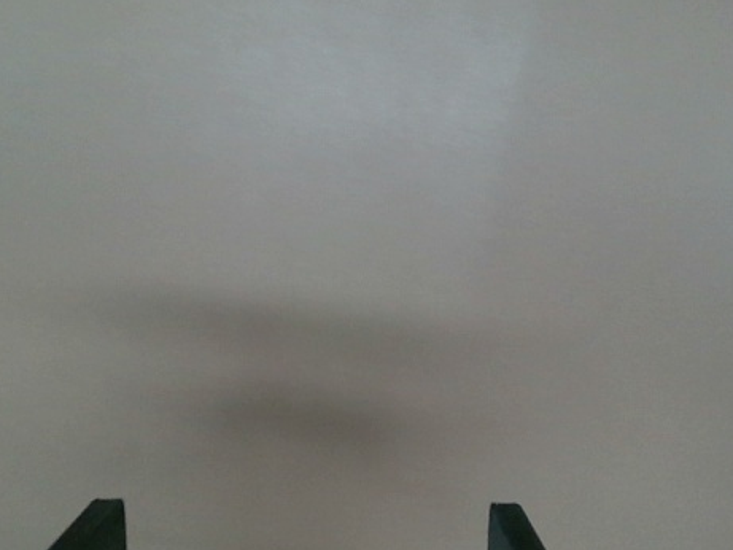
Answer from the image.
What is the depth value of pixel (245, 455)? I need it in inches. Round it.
20
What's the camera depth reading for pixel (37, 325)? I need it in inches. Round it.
19
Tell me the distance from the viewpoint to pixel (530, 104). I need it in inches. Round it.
18
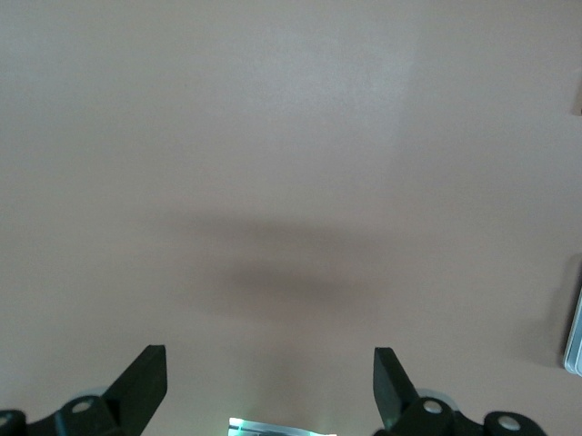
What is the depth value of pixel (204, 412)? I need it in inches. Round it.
25
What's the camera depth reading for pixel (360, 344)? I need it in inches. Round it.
24
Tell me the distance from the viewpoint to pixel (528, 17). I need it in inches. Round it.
19
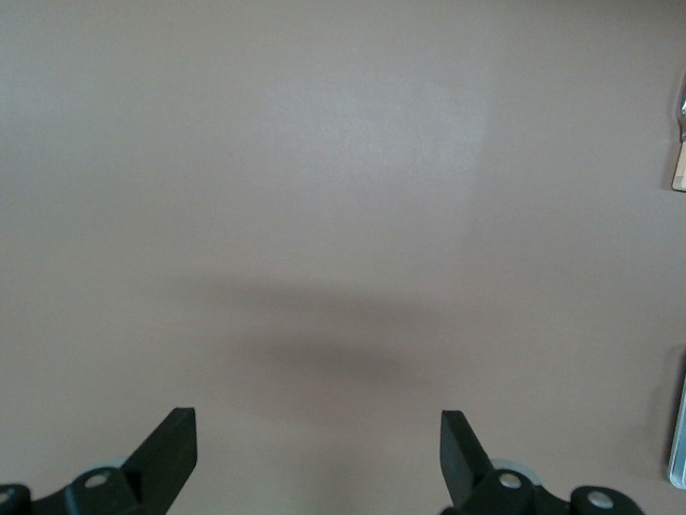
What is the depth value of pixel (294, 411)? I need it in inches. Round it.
23
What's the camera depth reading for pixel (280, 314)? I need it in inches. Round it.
22
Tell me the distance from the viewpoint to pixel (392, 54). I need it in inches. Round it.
20
